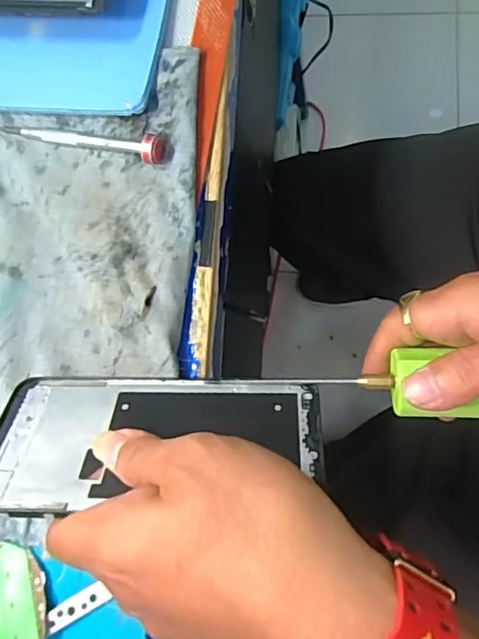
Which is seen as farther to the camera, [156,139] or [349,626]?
[156,139]

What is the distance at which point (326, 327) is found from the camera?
42.06 inches

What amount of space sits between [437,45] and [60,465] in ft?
4.409

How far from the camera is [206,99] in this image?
309 millimetres

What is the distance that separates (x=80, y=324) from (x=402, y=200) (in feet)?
1.137

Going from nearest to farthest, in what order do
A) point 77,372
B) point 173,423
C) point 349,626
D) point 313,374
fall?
point 349,626
point 173,423
point 77,372
point 313,374

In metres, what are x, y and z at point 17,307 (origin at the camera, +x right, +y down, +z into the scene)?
(-0.128, -0.010, 0.313)

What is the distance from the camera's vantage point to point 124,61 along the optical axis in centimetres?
30.0

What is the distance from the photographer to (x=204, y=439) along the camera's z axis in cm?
22.4

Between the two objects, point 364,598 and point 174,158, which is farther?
point 174,158

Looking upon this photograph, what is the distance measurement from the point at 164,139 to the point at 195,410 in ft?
0.516

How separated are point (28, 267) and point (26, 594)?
0.558 ft

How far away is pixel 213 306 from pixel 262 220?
258 millimetres

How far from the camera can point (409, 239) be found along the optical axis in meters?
0.518

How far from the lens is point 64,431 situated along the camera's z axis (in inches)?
11.00

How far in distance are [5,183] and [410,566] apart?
0.967ft

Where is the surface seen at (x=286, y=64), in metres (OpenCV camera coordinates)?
(0.052, -0.286, 0.540)

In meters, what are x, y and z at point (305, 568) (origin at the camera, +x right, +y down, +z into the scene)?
(0.023, 0.081, 0.193)

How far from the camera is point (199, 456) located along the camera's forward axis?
0.217m

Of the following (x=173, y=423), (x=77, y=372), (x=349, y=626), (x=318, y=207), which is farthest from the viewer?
(x=318, y=207)

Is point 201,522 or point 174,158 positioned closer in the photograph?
point 201,522

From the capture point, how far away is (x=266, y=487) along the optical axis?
8.15 inches

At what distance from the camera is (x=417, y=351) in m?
0.268
